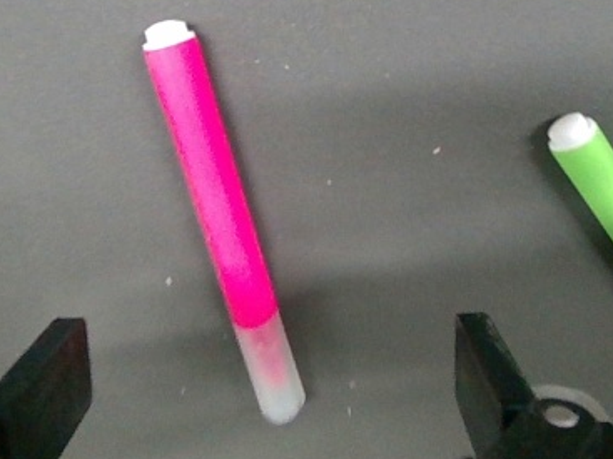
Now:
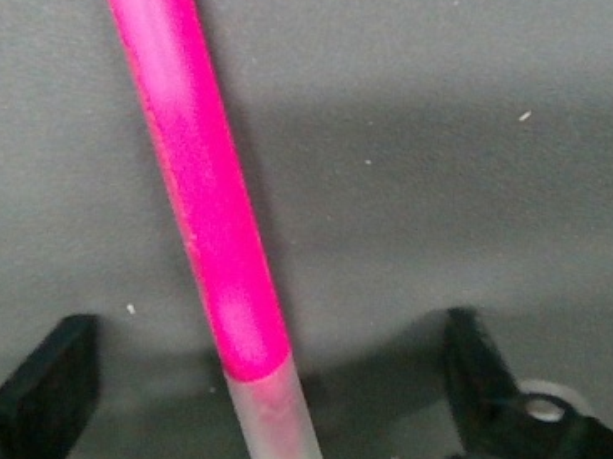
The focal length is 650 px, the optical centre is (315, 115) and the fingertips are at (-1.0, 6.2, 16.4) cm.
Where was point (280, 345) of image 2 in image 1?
[270, 305]
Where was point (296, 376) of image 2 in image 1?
[281, 324]
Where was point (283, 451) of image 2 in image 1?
[273, 375]
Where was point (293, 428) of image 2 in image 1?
[279, 359]
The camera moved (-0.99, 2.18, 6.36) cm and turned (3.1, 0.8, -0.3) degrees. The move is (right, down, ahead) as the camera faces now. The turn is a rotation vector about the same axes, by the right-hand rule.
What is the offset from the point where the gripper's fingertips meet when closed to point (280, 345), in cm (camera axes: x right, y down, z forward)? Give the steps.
In image 1: (270, 305)
Lens distortion: small
With the camera's turn undone = (270, 305) rotated by (-3.1, -0.8, 0.3) degrees = (259, 344)
Disparity in x = 259 - 280 = -21 px
Pixels from centre = 259 - 315 = -56 px
Depth = (focal length · move right - pixels from centre · move ahead) / disparity = (650 · (-0.99) - (-56) · 6.36) / (-21) = (-643.5 - (-356.16)) / (-21) = -287.34 / (-21) = 13.7 cm
Right of the camera = (x - centre x) · depth / focal length = (280 - 315) · 13.7 / 650 = -0.7 cm
Down from the camera = (y - centre y) · depth / focal length = (345 - 115) · 13.7 / 650 = 4.8 cm
From the fingertips = (right, down, depth) - fingertips = (-0.7, 4.8, 13.7) - (-1.0, 6.2, 16.4) = (0.3, -1.4, -2.7) cm
Between the fingers? maybe
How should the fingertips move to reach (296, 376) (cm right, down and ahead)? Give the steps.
In image 1: (281, 324)
Lens distortion: small
With the camera's turn undone = (281, 324) rotated by (-3.1, -0.8, 0.3) degrees = (270, 364)
Disparity in x = 270 - 296 = -26 px
Pixels from centre = 270 - 315 = -45 px
Depth = (focal length · move right - pixels from centre · move ahead) / disparity = (650 · (-0.99) - (-45) · 6.36) / (-26) = (-643.5 - (-286.2)) / (-26) = -357.3 / (-26) = 13.7 cm
Right of the camera = (x - centre x) · depth / focal length = (296 - 315) · 13.7 / 650 = -0.4 cm
Down from the camera = (y - centre y) · depth / focal length = (376 - 115) · 13.7 / 650 = 5.5 cm
From the fingertips = (right, down, depth) - fingertips = (-0.4, 5.5, 13.7) - (-1.0, 6.2, 16.4) = (0.6, -0.7, -2.7) cm
Between the fingers? maybe
